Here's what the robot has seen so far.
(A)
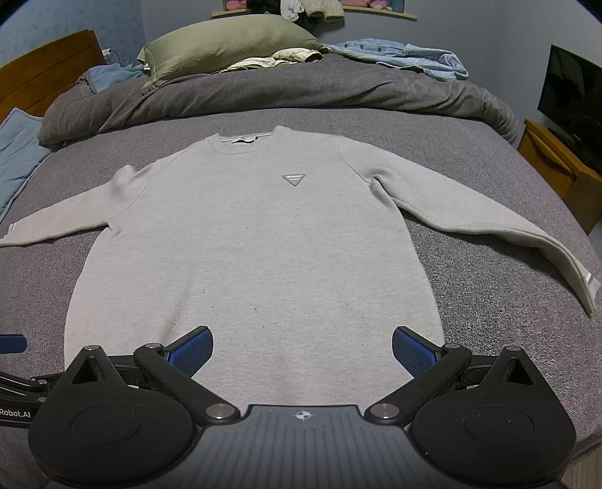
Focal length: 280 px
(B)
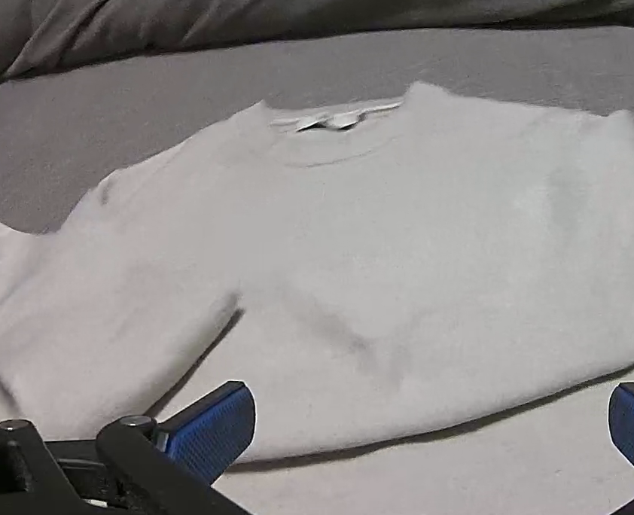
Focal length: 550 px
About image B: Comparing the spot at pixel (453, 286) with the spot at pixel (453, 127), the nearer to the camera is the spot at pixel (453, 286).
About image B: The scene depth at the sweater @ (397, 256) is 375 millimeters.
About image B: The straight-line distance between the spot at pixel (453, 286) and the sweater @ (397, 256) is 48 millimeters.
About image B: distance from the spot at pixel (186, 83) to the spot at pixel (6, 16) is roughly 506 millimeters
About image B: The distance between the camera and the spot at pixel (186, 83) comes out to 705 millimeters.
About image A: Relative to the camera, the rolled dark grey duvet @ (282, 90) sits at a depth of 759 millimeters.
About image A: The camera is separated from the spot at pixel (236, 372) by 287 millimeters.
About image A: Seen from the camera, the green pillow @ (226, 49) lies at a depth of 842 millimeters.
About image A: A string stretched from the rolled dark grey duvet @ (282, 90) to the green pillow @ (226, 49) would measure 396 millimeters.
